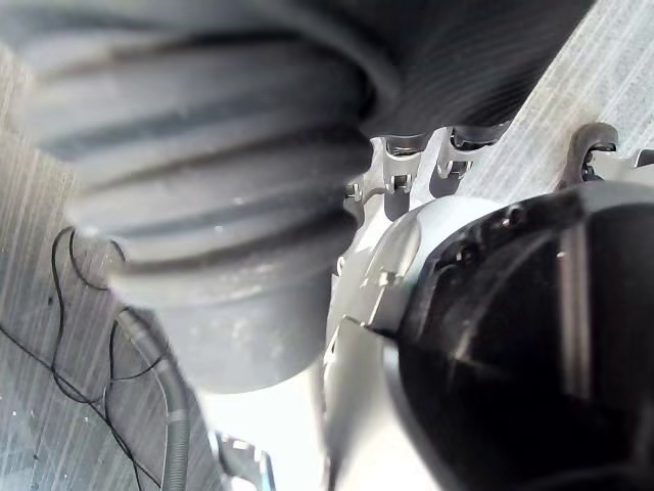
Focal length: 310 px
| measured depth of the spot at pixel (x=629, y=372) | 62 mm |
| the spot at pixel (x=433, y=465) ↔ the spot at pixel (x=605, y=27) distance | 671 mm |
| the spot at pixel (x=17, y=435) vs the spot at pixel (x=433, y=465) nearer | The spot at pixel (x=433, y=465) |
